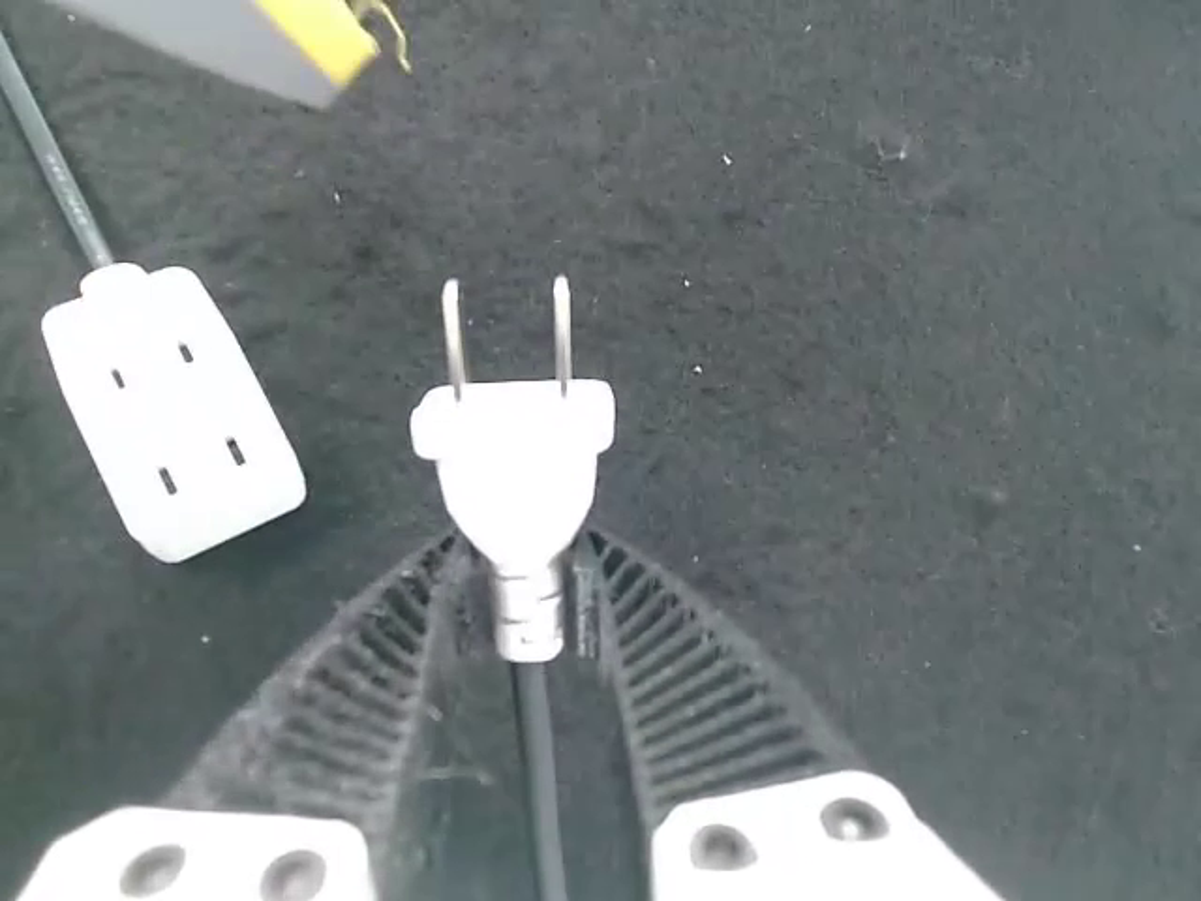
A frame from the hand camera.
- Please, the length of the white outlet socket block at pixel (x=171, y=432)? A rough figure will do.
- 56 millimetres
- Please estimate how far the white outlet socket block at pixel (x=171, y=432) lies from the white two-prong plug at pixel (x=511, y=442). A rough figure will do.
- 77 millimetres
